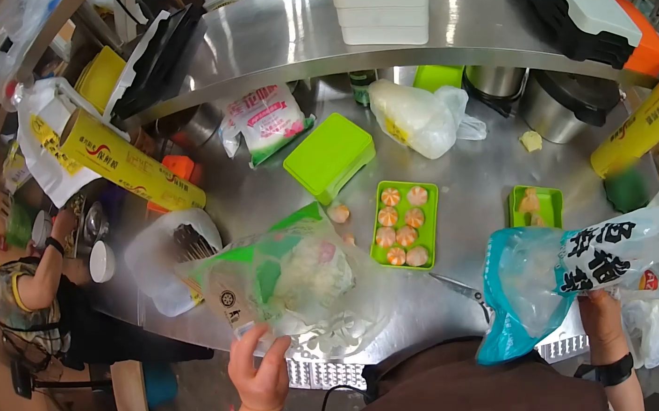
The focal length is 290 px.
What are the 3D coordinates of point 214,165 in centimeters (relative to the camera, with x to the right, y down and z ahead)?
(-31.3, -10.7, 73.0)

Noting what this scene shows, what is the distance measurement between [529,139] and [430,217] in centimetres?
30.6

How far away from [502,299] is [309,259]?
1.230 ft

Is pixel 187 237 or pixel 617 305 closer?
pixel 617 305

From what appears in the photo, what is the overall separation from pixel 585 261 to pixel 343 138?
1.584 feet

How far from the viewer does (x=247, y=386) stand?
0.279m

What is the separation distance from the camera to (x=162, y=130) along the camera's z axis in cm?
80.9

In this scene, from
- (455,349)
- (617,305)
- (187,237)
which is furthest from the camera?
(187,237)

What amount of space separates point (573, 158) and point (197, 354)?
1864mm

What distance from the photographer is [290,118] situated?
2.036 feet

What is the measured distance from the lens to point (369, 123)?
2.307 ft

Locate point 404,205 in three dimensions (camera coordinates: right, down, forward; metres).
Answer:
(0.148, 0.000, 0.558)

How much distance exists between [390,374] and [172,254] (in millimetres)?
524

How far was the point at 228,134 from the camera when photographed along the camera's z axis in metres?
0.696

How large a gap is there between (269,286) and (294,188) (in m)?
0.227

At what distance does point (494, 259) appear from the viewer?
341mm

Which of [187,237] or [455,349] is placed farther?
[187,237]

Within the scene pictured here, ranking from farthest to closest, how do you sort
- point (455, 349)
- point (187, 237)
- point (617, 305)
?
point (187, 237) → point (455, 349) → point (617, 305)

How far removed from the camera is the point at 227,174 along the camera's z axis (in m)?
0.713

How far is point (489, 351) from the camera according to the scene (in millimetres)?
270

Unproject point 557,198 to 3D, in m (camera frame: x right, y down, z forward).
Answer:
(0.463, -0.015, 0.453)

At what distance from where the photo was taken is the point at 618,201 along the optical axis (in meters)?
0.413
